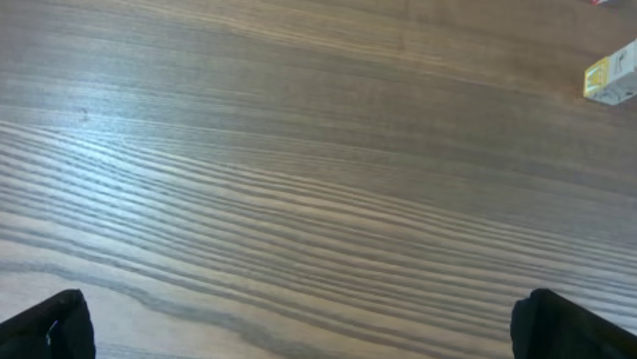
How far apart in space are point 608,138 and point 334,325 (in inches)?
11.92

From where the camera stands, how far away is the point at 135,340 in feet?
1.103

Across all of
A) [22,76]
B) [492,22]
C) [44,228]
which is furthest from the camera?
[492,22]

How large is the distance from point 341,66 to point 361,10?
63mm

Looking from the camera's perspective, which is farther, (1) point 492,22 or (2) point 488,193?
(1) point 492,22

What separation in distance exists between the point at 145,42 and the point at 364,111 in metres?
0.204

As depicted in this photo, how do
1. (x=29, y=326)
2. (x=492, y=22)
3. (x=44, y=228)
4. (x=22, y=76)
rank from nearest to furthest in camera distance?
(x=29, y=326) < (x=44, y=228) < (x=22, y=76) < (x=492, y=22)

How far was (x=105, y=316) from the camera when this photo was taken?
13.28 inches

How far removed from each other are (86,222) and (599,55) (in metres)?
0.489

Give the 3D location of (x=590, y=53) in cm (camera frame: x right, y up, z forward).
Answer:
(26.5, 12.3, 43.2)

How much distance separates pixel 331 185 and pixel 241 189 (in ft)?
0.244

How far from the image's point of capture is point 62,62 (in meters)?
0.376

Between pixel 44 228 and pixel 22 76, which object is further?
pixel 22 76

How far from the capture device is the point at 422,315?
36.2 centimetres

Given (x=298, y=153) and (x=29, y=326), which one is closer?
(x=29, y=326)

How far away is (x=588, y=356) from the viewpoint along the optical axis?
0.258 ft

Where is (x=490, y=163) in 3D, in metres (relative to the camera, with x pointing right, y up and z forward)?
(0.151, 0.014, 0.396)

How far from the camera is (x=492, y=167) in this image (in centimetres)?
39.6

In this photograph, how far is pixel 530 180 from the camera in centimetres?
39.7

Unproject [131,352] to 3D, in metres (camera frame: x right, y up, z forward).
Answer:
(-0.138, -0.128, 0.334)

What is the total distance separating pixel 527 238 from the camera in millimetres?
385

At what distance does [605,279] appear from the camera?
15.12 inches

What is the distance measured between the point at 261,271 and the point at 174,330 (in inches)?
3.05
